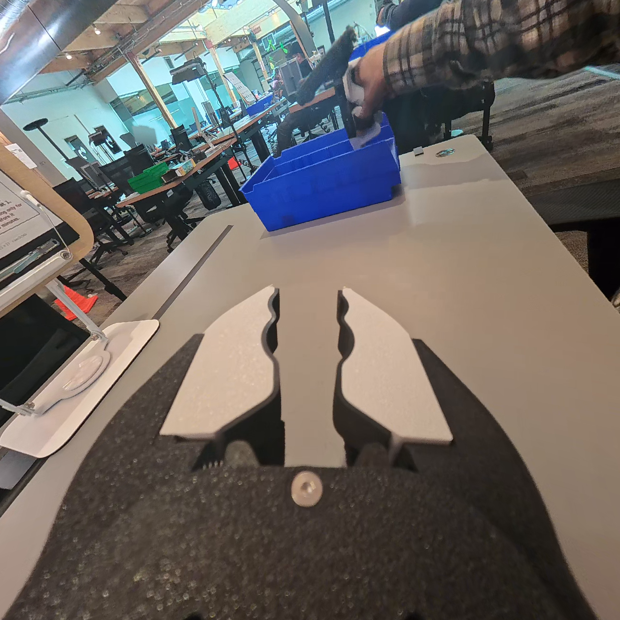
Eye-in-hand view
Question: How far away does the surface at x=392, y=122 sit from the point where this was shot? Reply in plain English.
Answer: Estimated at 1673 mm.

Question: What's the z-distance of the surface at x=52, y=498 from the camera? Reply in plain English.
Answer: The surface at x=52, y=498 sits about 273 mm away.

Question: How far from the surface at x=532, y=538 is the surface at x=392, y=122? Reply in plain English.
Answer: I get 2108 mm.

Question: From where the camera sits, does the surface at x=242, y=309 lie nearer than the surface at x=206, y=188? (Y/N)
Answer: Y

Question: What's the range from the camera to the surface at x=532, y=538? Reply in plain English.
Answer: The camera is 47 mm from the surface at x=532, y=538.

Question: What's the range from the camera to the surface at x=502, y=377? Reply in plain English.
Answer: Maybe 202 mm.

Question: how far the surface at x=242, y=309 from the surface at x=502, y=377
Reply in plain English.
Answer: About 209 mm apart.

